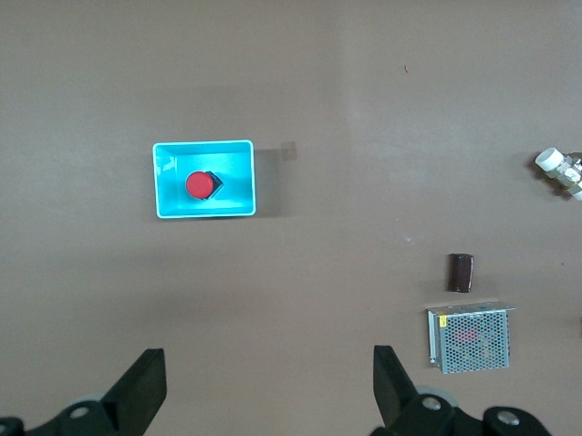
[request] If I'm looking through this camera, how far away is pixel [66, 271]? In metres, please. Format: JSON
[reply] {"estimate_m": 0.594}
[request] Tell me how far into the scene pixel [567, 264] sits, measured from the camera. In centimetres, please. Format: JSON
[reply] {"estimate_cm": 59.3}
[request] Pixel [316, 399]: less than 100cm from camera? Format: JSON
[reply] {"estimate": true}
